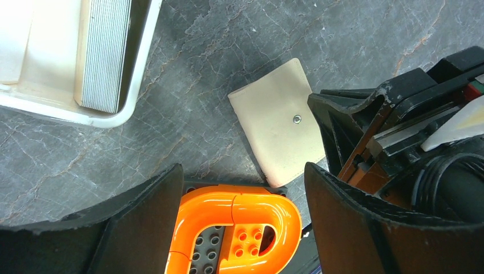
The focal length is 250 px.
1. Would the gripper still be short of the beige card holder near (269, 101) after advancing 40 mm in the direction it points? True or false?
True
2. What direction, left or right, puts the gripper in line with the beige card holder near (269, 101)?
Right
